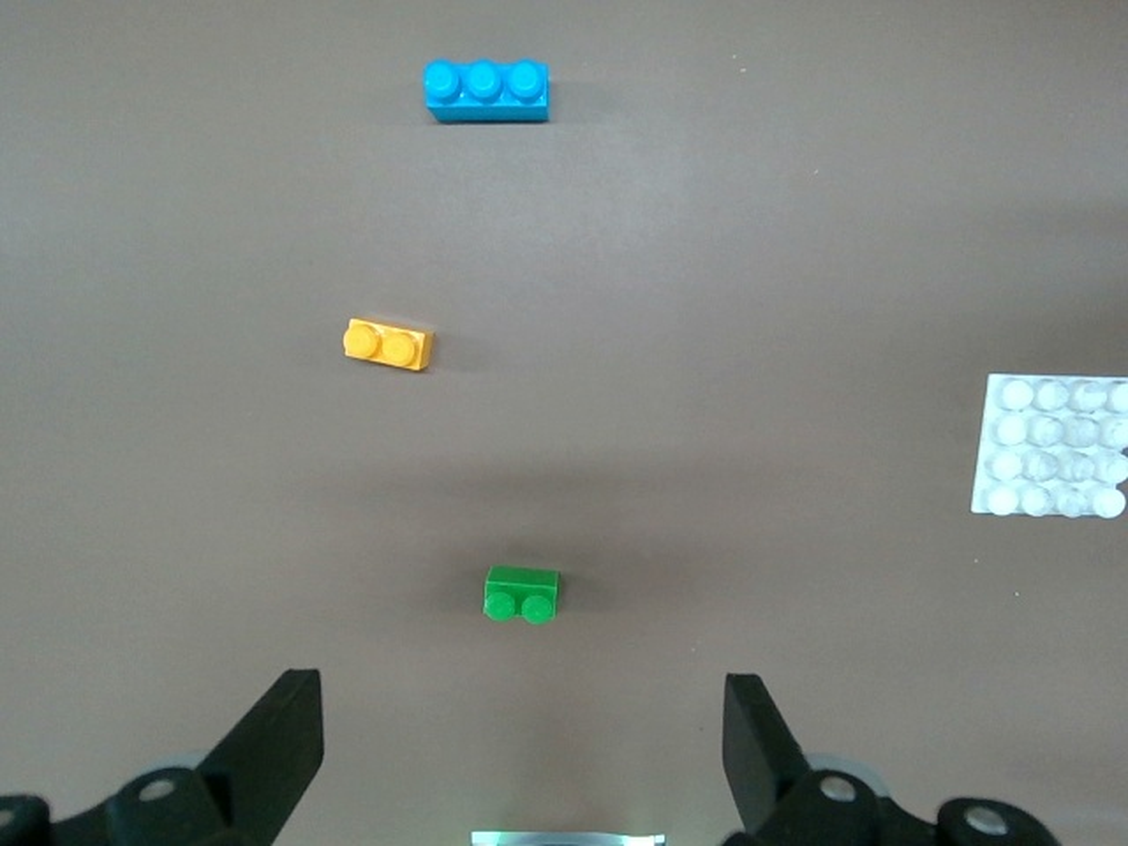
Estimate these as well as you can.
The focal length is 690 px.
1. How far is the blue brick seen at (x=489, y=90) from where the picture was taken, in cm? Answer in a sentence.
Seen from the camera, the blue brick seen at (x=489, y=90) lies at a depth of 51.5 centimetres.
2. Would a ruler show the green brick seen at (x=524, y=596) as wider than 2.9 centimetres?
Yes
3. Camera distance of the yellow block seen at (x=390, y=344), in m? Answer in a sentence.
Relative to the camera, the yellow block seen at (x=390, y=344) sits at a depth of 0.548 metres.
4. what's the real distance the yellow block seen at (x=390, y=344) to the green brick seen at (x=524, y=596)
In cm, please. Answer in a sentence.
A string stretched from the yellow block seen at (x=390, y=344) to the green brick seen at (x=524, y=596) would measure 24.0 centimetres.
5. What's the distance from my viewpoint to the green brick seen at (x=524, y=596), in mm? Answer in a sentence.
The estimated depth of the green brick seen at (x=524, y=596) from the camera is 590 millimetres.
